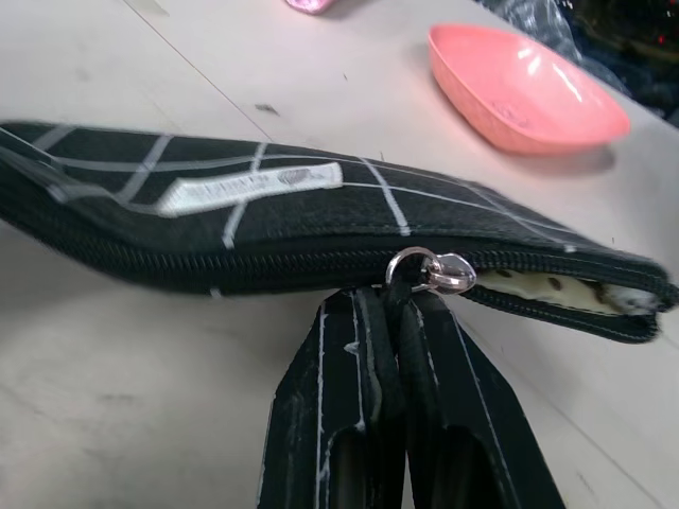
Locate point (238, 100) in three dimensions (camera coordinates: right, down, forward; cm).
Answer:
(-5.5, -8.8, 23.6)

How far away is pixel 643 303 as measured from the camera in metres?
0.096

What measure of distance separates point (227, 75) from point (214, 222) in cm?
19.1

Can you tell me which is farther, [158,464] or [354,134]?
[354,134]

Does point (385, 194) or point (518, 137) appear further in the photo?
point (518, 137)

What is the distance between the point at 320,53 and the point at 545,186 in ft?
0.589

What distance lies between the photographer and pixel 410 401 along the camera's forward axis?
0.214 ft

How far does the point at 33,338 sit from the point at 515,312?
0.143m

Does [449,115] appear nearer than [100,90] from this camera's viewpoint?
No

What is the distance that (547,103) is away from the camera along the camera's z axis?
312 millimetres

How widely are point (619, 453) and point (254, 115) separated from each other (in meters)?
0.231

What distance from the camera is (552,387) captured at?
0.559ft

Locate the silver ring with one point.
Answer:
[431,271]

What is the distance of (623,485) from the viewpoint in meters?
0.152

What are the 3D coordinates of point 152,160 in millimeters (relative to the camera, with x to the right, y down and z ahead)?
(-57, -29, 130)

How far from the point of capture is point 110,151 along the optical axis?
136mm

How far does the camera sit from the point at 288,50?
0.286m

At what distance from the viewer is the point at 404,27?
366mm
